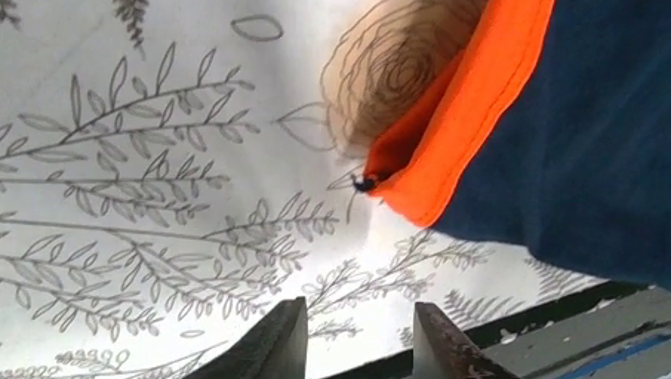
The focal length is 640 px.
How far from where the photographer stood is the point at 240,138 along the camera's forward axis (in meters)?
0.127

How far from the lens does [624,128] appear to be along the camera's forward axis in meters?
0.169

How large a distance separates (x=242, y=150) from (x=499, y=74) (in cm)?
5.2

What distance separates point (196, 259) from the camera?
14.4cm

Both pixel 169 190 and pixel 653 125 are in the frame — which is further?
pixel 653 125

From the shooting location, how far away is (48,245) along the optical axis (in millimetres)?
125

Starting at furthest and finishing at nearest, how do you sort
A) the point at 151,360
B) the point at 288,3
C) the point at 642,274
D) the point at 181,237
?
the point at 642,274, the point at 151,360, the point at 181,237, the point at 288,3

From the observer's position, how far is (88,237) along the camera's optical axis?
0.128 meters

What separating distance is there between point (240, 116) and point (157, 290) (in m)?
0.049

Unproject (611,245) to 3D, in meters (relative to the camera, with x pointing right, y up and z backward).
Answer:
(0.088, -0.018, -0.198)

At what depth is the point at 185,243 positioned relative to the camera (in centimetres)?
14.0

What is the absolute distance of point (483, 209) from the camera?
0.163 meters

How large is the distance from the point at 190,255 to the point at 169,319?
0.86 inches

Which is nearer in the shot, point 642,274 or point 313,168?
point 313,168

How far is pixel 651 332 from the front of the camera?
0.316m

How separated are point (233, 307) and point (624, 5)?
4.52 inches

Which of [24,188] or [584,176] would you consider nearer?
[24,188]

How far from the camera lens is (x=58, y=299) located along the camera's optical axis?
136mm

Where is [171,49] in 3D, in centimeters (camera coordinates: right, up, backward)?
(-2.7, 2.3, -10.9)

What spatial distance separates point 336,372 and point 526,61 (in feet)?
0.418

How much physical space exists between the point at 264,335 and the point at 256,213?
3.5cm

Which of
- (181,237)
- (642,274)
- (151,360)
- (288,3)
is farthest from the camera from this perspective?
(642,274)

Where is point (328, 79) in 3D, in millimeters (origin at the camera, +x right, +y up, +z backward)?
(-1, 21, -126)
